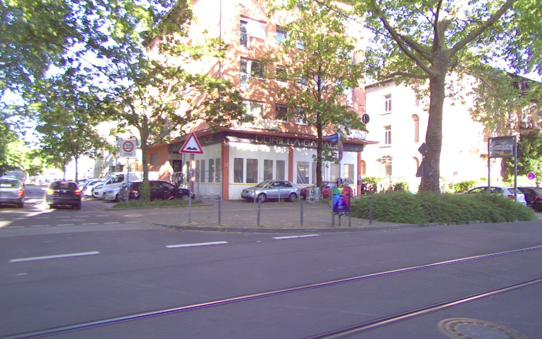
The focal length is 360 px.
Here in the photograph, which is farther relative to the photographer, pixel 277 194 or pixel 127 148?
pixel 277 194

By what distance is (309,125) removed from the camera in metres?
28.2

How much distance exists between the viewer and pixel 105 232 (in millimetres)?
9632

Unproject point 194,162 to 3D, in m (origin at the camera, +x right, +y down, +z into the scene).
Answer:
(-6.27, -0.50, 28.86)

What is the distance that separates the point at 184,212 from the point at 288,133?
1376 cm

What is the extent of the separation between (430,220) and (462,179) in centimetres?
2490

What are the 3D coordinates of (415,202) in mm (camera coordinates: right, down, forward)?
(5469, 1209, 13888)

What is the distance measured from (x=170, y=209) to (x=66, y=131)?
100 feet

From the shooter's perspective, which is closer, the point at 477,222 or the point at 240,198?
the point at 477,222

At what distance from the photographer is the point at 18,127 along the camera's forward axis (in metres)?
31.7

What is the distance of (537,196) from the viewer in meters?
21.6

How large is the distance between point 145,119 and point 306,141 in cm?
1301

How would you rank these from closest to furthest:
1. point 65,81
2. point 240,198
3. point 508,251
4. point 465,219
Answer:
1. point 508,251
2. point 465,219
3. point 65,81
4. point 240,198

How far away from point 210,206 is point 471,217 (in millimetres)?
11531

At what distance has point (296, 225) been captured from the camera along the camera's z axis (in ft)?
36.7

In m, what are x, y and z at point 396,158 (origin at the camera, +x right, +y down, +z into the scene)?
(14.22, -1.16, 41.37)

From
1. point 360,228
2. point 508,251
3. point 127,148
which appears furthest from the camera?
point 127,148

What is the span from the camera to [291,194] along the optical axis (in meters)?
24.3

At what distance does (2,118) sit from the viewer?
92.8 ft

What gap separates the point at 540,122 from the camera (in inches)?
2002

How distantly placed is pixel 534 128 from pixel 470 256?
147 ft

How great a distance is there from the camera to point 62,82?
63.1 ft

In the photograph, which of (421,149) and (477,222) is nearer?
(477,222)
